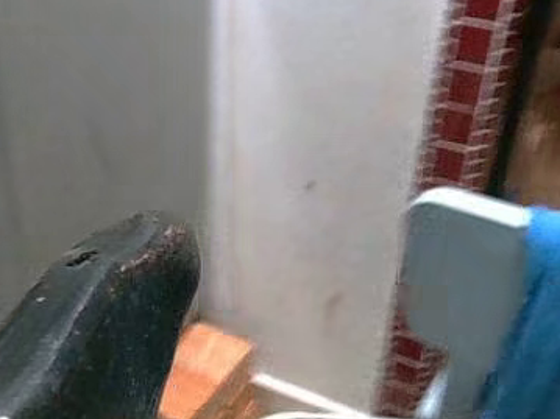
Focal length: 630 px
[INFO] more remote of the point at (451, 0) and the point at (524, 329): The point at (451, 0).
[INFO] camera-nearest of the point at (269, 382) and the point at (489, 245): The point at (489, 245).
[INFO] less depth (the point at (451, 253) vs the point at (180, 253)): The point at (180, 253).
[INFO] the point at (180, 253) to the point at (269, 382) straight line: 102.2 centimeters.
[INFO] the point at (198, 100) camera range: 86.7 centimeters.
